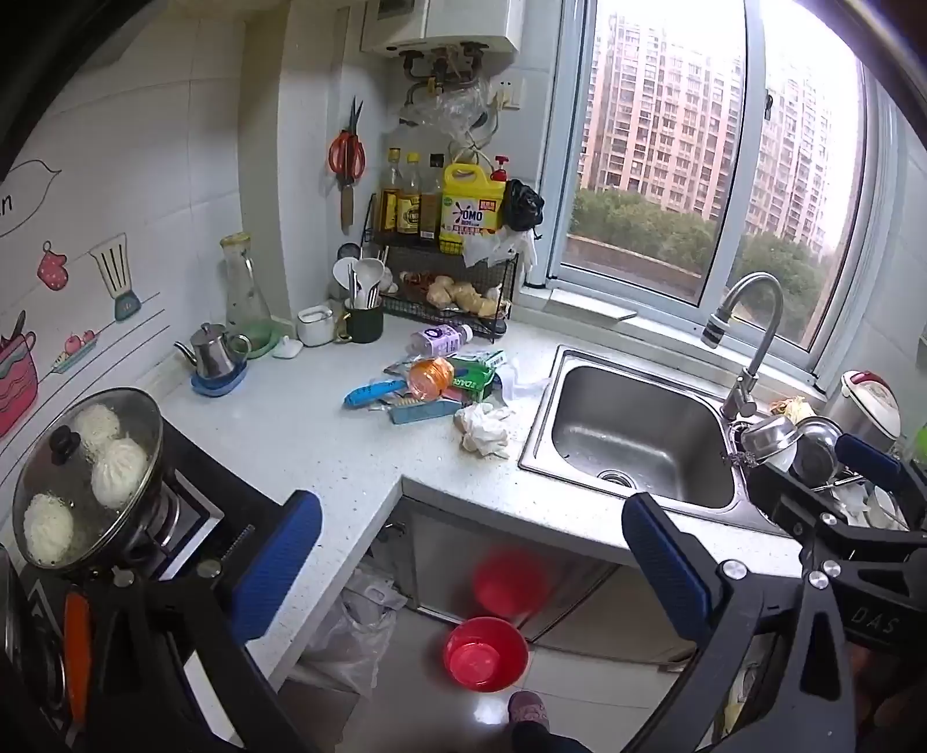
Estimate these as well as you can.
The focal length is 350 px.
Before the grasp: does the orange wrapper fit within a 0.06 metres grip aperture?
no
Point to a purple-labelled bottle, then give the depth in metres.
[442, 339], 0.69 metres
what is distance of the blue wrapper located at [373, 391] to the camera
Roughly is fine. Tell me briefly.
Roughly 0.57 metres.
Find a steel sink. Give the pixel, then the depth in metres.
[638, 441], 0.82 metres
